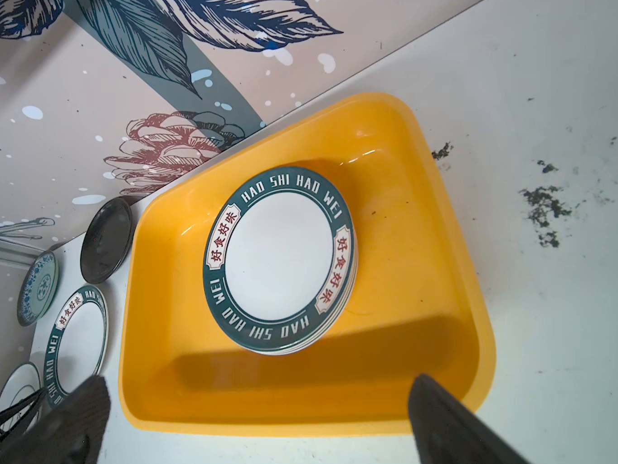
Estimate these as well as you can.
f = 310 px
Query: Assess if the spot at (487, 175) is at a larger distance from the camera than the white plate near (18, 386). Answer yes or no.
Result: No.
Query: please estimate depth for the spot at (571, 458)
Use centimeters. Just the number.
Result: 22.8
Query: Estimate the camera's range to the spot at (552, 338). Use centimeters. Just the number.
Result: 24.7
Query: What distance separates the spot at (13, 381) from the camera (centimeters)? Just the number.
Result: 51.0
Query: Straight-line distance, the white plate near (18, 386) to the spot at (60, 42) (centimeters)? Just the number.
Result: 58.6
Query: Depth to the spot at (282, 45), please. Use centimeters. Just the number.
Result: 35.3
